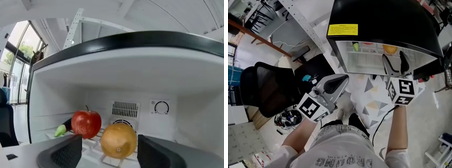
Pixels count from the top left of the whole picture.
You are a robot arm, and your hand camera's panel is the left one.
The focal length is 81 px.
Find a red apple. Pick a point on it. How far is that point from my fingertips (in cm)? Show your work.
Where the fingertips would meet: pixel (103, 133), depth ~ 10.7 cm
Red apple: pixel (86, 123), depth ~ 17.6 cm
Ahead = object depth - fingertip depth = 17.6 - 10.7 = 6.9 cm
Right of the fingertips ~ -4.2 cm
Down from the fingertips ~ 1.2 cm
Total distance = sqrt(ahead**2 + right**2 + down**2) = sqrt(6.9**2 + (-4.2)**2 + 1.2**2) = 8.2 cm
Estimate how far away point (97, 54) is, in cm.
8.5
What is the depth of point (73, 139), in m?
0.08
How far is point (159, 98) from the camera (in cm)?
23.2
